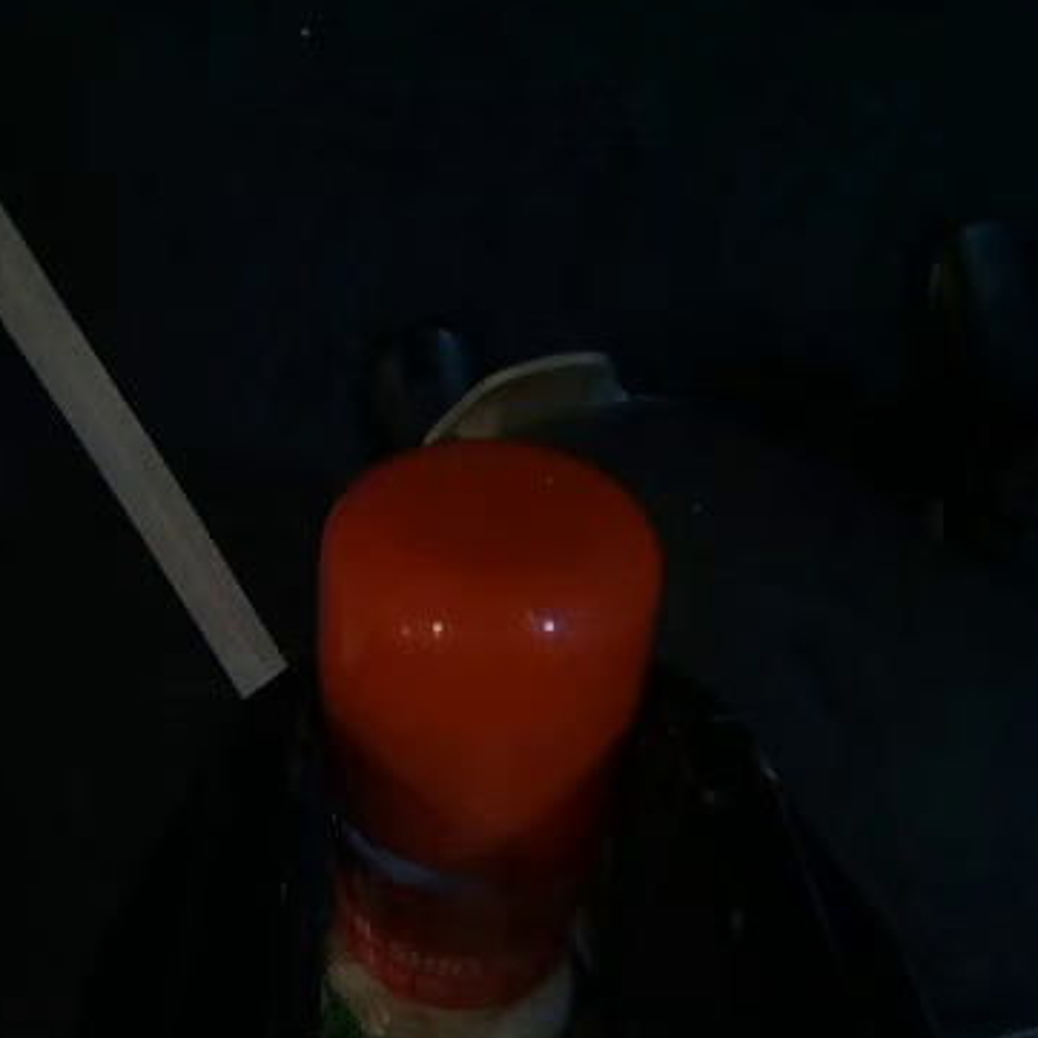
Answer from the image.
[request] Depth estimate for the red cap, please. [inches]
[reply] It's roughly 3.0 in from the lens.
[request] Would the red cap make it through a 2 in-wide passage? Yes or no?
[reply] yes
